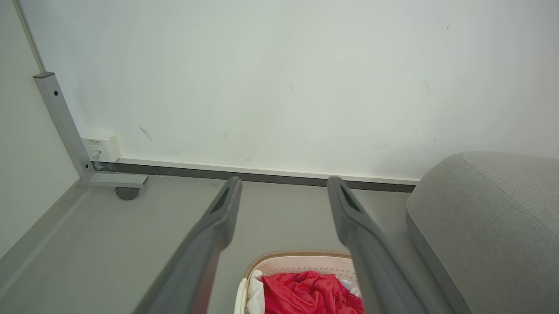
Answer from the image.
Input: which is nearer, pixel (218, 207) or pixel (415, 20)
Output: pixel (218, 207)
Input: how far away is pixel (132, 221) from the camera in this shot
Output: approximately 63.0 centimetres
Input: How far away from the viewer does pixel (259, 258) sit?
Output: approximately 42.4 centimetres
